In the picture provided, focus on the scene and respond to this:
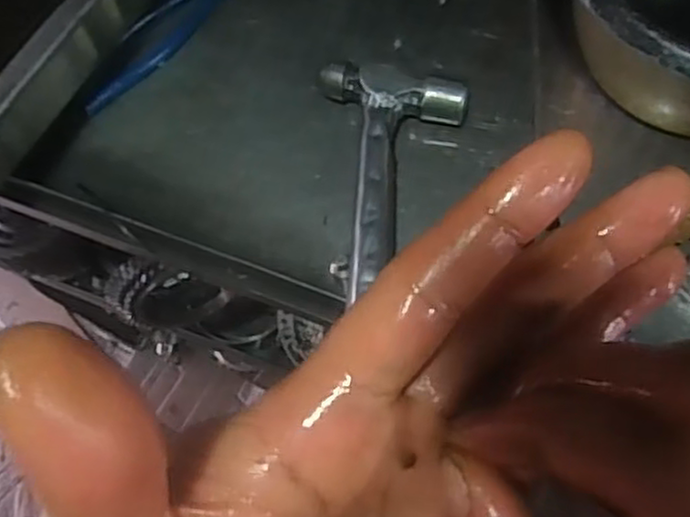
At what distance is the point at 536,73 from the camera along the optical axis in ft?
2.161

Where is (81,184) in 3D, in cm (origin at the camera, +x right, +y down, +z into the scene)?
(-22.3, -6.3, 65.3)

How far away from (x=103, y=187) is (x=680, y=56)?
48.0cm

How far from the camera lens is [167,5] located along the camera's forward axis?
70.0 centimetres

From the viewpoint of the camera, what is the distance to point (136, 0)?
0.669m

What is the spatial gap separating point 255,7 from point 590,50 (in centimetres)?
31.4

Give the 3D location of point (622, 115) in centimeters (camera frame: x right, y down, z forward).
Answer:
(25.7, -13.1, 63.7)

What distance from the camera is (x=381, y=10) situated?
2.262 ft

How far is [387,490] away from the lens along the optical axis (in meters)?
0.170

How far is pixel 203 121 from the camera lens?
664 mm

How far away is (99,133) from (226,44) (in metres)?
0.140

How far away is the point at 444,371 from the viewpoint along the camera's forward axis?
16.9 cm

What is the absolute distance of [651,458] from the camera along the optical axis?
128 mm

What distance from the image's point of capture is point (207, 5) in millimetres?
699

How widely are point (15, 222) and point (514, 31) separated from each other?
67.3 cm

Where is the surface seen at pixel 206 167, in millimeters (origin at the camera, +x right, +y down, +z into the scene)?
(-119, -80, 654)

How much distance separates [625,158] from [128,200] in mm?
445
